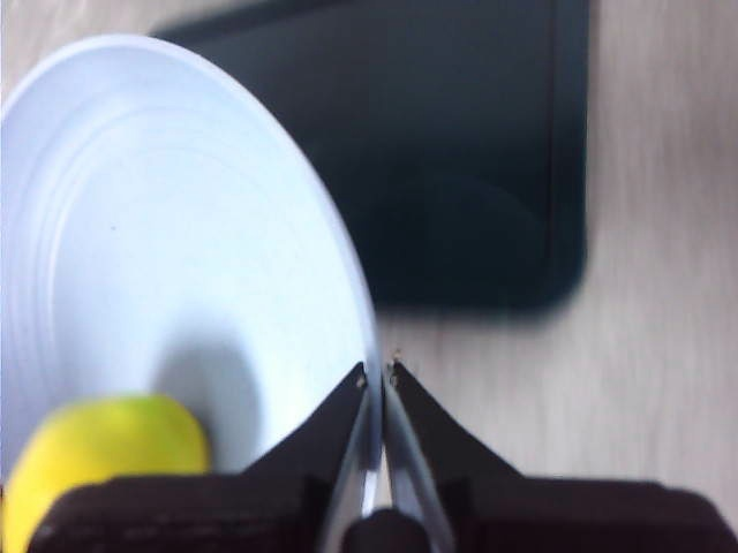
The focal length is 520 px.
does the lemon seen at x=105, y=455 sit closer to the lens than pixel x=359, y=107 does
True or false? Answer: true
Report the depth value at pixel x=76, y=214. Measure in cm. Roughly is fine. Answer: 20 centimetres
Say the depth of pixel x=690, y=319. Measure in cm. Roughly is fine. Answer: 19 centimetres
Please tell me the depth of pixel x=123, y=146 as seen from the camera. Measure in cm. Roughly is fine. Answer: 18 centimetres
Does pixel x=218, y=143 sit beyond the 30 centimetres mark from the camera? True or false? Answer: false
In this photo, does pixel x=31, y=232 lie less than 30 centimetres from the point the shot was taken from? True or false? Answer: true
